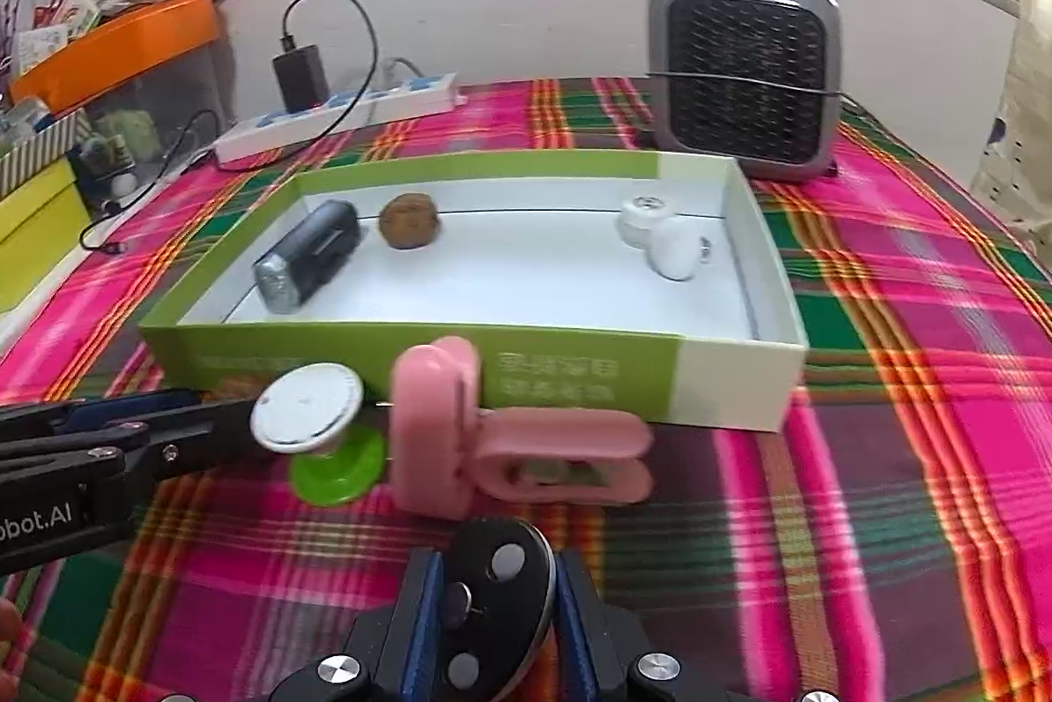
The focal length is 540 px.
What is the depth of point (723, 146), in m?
0.27
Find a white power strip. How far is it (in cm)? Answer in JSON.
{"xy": [428, 93], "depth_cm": 42.3}
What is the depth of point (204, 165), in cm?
48.7
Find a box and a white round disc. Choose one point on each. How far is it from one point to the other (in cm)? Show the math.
Box: at (530, 272), depth ≈ 22.8 cm
White round disc: at (306, 407), depth ≈ 14.7 cm
Difference across the image ≈ 9.3 cm
Depth difference = 22.8 − 14.7 = 8.1 cm
Total distance = √(difference across the image² + depth difference²) = √(9.3² + 8.1²) = 12.3 cm
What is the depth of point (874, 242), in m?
0.23
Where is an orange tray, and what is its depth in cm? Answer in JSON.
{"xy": [144, 37], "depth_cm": 37.9}
